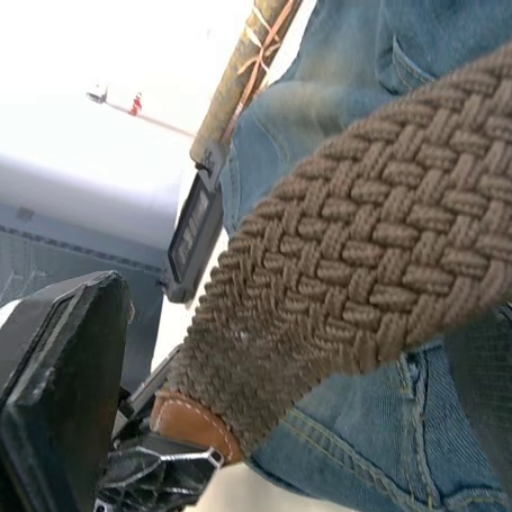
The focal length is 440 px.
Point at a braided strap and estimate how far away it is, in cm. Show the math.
Position in the image: (460, 197)
Opposite edges: (351, 128), (461, 324)
Apparent span = sqrt((461 - 351)^2 + (324 - 128)^2) = 225 px
Physical span ≈ 3.5 cm
Depth = focal length * physical span / apparent span = 440 * 3.5 / 225 = 6.8 cm
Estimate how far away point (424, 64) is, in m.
0.208
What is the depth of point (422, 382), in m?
0.153
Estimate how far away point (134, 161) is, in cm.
90.1
